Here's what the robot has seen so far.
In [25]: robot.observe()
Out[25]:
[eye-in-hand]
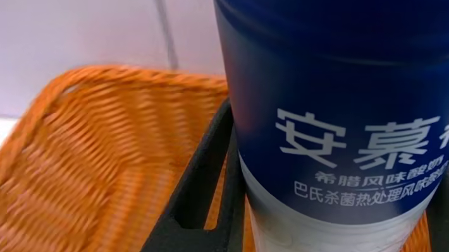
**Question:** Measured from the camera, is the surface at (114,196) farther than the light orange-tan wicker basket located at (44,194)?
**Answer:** yes

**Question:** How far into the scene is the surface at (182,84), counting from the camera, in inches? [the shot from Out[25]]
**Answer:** approx. 12.5 in

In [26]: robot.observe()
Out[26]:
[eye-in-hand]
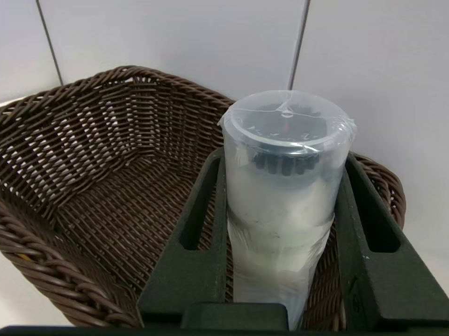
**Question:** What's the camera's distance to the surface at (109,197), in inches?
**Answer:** approx. 12.7 in

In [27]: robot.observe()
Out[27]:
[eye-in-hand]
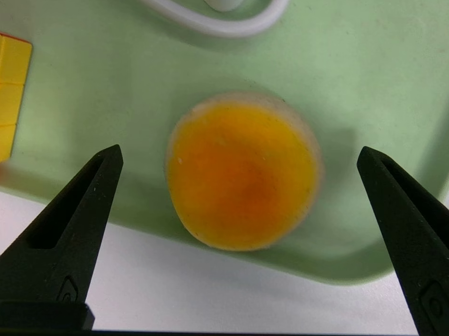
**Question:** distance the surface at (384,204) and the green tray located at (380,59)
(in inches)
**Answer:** approx. 2.6 in

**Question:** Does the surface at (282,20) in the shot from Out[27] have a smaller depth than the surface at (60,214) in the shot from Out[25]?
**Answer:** yes

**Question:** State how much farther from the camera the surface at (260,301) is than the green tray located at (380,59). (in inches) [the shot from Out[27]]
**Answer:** approx. 1.0 in

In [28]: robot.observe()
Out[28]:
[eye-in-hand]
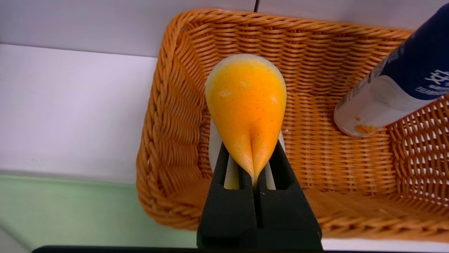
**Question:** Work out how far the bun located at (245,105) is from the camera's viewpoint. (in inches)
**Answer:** approx. 3.9 in

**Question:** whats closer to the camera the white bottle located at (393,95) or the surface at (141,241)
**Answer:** the white bottle located at (393,95)

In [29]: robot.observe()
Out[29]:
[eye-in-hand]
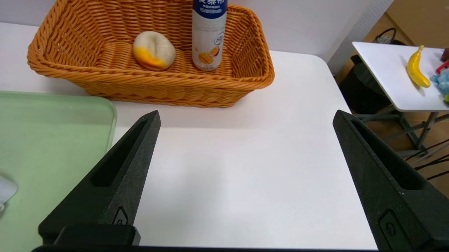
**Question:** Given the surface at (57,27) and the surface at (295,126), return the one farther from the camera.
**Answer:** the surface at (295,126)

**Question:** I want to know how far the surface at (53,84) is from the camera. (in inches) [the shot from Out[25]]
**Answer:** approx. 12.5 in

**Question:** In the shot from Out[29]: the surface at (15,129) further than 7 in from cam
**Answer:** yes

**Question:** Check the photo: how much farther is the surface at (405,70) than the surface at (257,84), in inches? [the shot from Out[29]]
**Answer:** approx. 29.1 in

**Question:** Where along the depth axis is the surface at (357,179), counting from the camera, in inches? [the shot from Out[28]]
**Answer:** approx. 9.9 in

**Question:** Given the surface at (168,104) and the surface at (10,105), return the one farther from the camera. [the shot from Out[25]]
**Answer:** the surface at (10,105)

